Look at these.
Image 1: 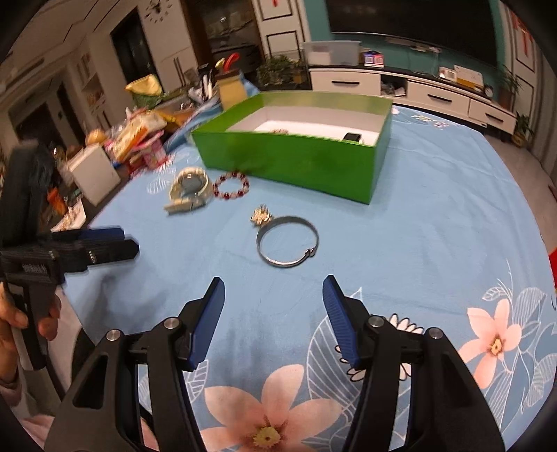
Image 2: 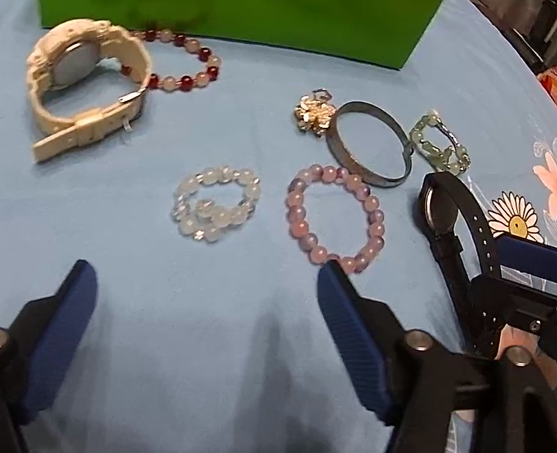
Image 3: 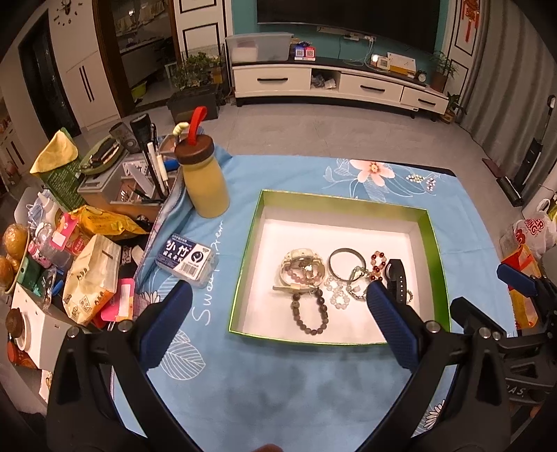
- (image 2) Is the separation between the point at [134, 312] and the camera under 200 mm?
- Yes.
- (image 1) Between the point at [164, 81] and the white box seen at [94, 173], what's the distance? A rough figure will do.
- Approximately 2965 mm.
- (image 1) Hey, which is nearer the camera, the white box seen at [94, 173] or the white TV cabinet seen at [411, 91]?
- The white box.
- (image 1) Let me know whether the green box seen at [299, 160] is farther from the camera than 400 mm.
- No.
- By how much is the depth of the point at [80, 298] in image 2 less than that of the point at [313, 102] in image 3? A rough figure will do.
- 1523 mm.
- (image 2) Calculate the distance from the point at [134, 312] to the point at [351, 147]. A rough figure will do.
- Approximately 148 mm.
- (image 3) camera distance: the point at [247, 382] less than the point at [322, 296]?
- Yes.
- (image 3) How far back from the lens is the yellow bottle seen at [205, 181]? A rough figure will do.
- Approximately 317 mm.
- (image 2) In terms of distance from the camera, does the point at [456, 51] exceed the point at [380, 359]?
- Yes.
